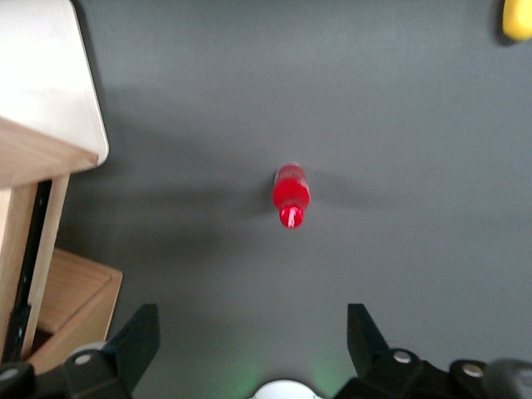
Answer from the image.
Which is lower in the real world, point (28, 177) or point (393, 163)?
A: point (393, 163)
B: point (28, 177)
A
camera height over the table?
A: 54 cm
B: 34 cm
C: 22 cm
A
